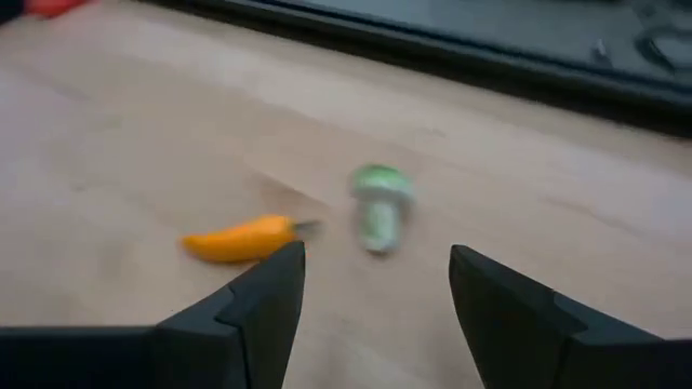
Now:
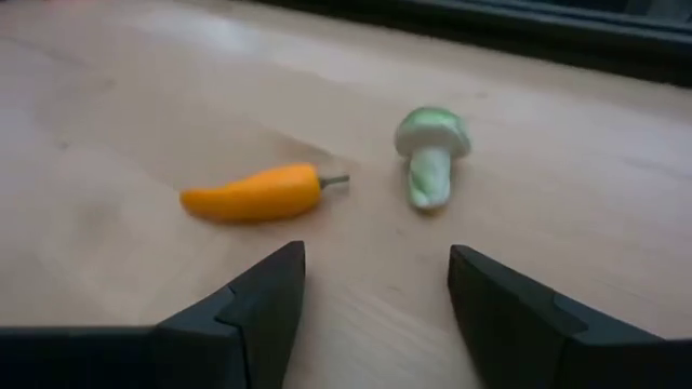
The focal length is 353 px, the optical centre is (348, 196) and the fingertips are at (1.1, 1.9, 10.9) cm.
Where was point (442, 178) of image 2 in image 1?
[390, 227]
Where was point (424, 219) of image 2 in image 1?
[376, 259]
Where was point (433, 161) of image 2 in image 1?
[382, 213]
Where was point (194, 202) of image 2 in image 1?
[194, 249]
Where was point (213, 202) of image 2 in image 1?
[209, 249]
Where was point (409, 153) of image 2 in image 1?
[365, 202]
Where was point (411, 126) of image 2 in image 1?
[365, 184]
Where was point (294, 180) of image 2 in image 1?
[273, 229]
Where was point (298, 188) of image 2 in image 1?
[276, 235]
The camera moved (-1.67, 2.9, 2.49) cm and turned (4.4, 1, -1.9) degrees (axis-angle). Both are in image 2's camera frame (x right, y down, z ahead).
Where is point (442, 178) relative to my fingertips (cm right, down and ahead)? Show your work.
Same point in image 1: (390, 227)
Lens distortion: small
With the camera's turn undone = (390, 227) rotated by (-4.4, -1, 1.9) degrees = (383, 256)
Parallax in y = 256 - 178 = 78 px
Pixels from centre = 256 - 196 = 60 px
Depth = (focal length · move down - pixels from centre · move ahead) / parallax = (353 · 2.9 - 60 · 2.49) / 78 = (1023.7 - 149.4) / 78 = 874.3 / 78 = 11.2 cm
Right of the camera = (x - centre x) · depth / focal length = (442 - 348) · 11.2 / 353 = 3.0 cm
Down from the camera = (y - centre y) · depth / focal length = (178 - 196) · 11.2 / 353 = -0.6 cm
Offset = (right, down, depth) - fingertips = (3.0, -0.6, 11.2) - (1.1, 1.9, 10.9) = (1.9, -2.5, 0.3) cm
Would closing now pinch that exact spot? no
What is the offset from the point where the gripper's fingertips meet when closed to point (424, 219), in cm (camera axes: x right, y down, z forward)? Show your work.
Same point in image 1: (376, 259)
Lens distortion: small
With the camera's turn undone = (376, 259) rotated by (-4.4, -1, 1.9) degrees = (368, 288)
Parallax in y = 288 - 219 = 69 px
Pixels from centre = 288 - 196 = 92 px
Depth = (focal length · move down - pixels from centre · move ahead) / parallax = (353 · 2.9 - 92 · 2.49) / 69 = (1023.7 - 229.08) / 69 = 794.62 / 69 = 11.5 cm
Right of the camera = (x - centre x) · depth / focal length = (424 - 348) · 11.5 / 353 = 2.5 cm
Down from the camera = (y - centre y) · depth / focal length = (219 - 196) · 11.5 / 353 = 0.7 cm
Offset = (right, down, depth) - fingertips = (2.5, 0.7, 11.5) - (1.1, 1.9, 10.9) = (1.4, -1.2, 0.6) cm
Would closing now pinch that exact spot? maybe
